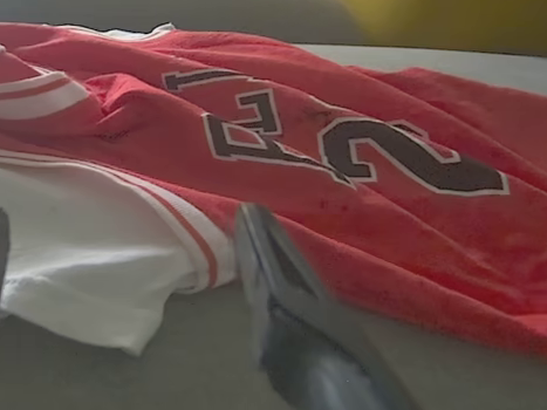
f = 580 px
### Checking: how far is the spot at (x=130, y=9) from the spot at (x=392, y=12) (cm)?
33.2 centimetres

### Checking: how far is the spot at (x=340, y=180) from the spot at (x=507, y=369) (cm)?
9.3 centimetres

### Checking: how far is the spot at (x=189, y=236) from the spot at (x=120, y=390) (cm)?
5.9 centimetres

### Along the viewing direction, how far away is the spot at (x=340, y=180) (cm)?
27.3 centimetres

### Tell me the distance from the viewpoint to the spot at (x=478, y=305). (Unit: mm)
250 millimetres

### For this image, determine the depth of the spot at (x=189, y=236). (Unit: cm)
21.6 centimetres

